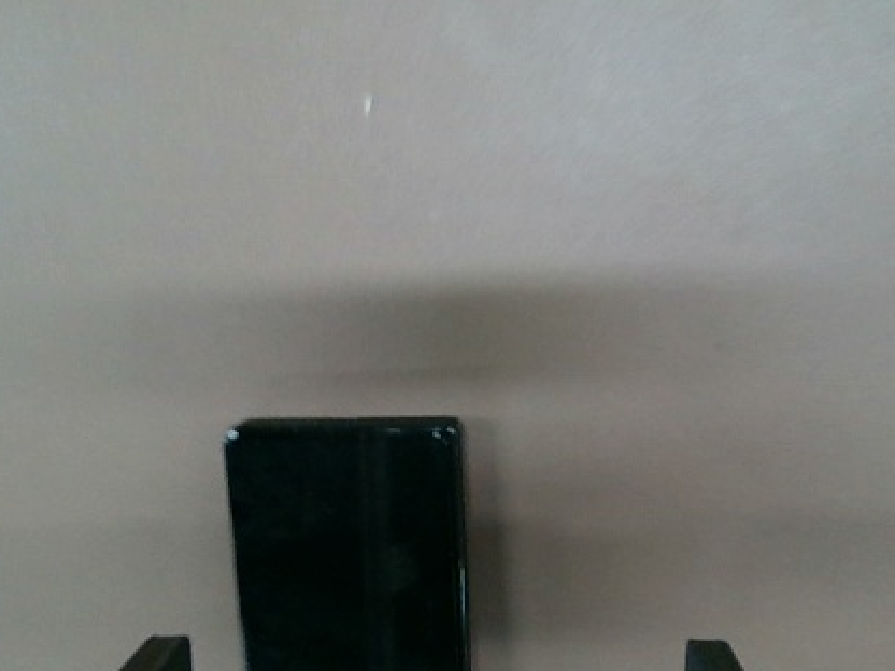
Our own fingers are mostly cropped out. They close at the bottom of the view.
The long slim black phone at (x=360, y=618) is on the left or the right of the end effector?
Left for the long slim black phone at (x=360, y=618).
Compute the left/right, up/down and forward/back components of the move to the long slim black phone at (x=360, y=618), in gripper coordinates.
It's 1.1 inches left, 0.9 inches down and 2.9 inches forward.
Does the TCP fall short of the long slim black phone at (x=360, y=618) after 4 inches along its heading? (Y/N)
N
